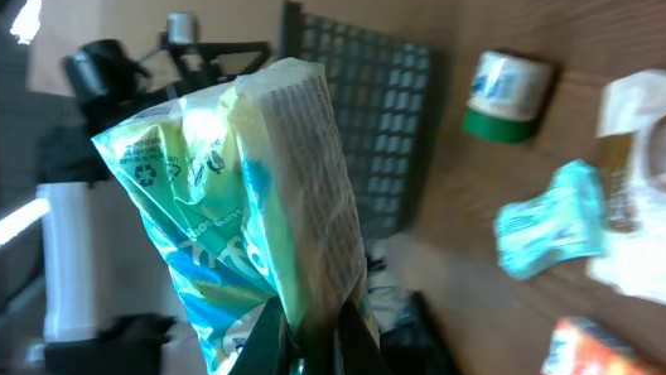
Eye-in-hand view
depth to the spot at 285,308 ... 8.0 centimetres
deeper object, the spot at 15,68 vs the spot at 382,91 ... the spot at 15,68
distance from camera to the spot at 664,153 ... 25.0 centimetres
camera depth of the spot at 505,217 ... 41.0 centimetres
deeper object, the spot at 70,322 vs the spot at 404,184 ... the spot at 404,184
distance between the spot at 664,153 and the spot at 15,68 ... 348.1 centimetres
